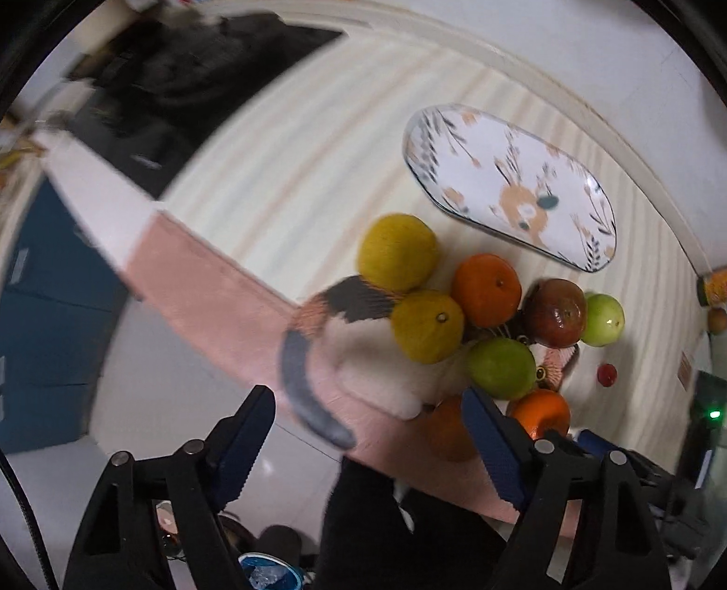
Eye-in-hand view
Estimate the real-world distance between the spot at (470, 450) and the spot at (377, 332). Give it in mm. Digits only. 123
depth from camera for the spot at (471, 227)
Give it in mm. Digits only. 256
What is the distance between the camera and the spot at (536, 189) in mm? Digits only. 259
